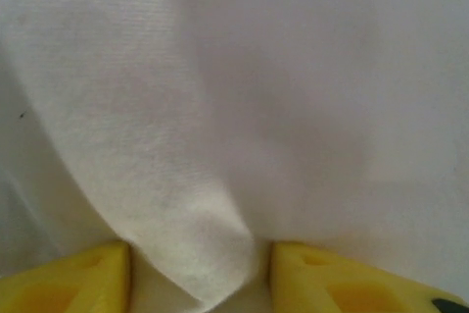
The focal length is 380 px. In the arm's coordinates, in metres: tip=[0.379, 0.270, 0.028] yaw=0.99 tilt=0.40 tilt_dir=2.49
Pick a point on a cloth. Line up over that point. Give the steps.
Cloth: pixel (200, 73)
Where the gripper would land: (202, 258)
Offset right in the image: about 0.000 m
Offset up in the image: about 0.045 m
Image right, in the arm's axes = (cos(yaw), sin(yaw)) = (cos(0.99), sin(0.99)) = (0.549, 0.836)
Image up, in the arm's axes = (-sin(yaw), cos(yaw)) = (-0.836, 0.549)
Move = offset right * image right + offset up * image up = 0.000 * (0.549, 0.836) + 0.045 * (-0.836, 0.549) = (-0.038, 0.025) m
Goal = tip + move = (0.379, 0.270) + (-0.038, 0.025) = (0.341, 0.295) m
Distance to move = sqrt((-0.038)^2 + 0.025^2) = 0.045 m
Already lined up (within 0.02 m)? 0.045 >= 0.02, so no
